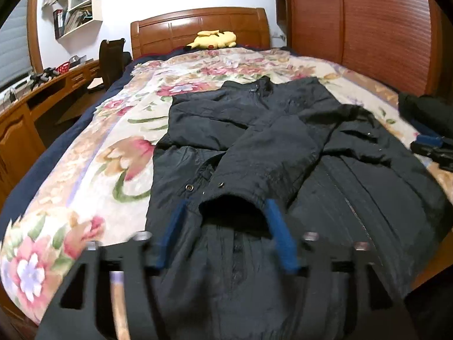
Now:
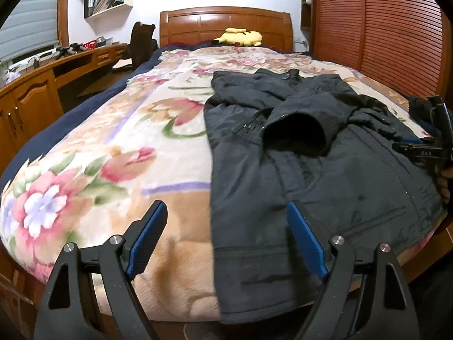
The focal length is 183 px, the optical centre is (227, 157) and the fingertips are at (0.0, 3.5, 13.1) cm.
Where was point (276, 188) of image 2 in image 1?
[199, 288]
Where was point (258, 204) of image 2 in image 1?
[176, 312]
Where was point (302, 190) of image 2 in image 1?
[228, 294]
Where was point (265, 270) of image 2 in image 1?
out of view
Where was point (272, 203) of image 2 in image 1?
[190, 311]
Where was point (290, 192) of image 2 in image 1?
[214, 297]
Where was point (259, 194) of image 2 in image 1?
[178, 299]
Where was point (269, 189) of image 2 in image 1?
[191, 291]
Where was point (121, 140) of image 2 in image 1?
[78, 204]
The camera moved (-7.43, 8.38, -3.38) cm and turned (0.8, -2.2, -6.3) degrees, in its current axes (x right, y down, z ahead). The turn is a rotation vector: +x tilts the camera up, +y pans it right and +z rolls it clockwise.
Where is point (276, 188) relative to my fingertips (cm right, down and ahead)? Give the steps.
Same point in image 1: (199, 288)
Lens distortion: too large to triangulate
Estimated depth: about 15.7 cm
Right of the camera = (x - centre x) * depth / focal length = (276 - 227) * 15.7 / 183 = 4.2 cm
Down from the camera = (y - centre y) * depth / focal length = (188 - 157) * 15.7 / 183 = 2.7 cm
From the fingertips = (right, down, depth) - fingertips = (4.2, 2.7, 15.7) - (0.0, 3.5, 13.1) = (4.2, -0.8, 2.6) cm
Between the fingers? no
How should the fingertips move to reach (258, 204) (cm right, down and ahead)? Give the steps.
Same point in image 1: (176, 312)
Lens distortion: too large to triangulate
Estimated depth: about 13.6 cm
Right of the camera = (x - centre x) * depth / focal length = (258 - 227) * 13.6 / 183 = 2.3 cm
Down from the camera = (y - centre y) * depth / focal length = (204 - 157) * 13.6 / 183 = 3.5 cm
From the fingertips = (right, down, depth) - fingertips = (2.3, 3.5, 13.6) - (0.0, 3.5, 13.1) = (2.3, 0.0, 0.5) cm
Between the fingers? maybe
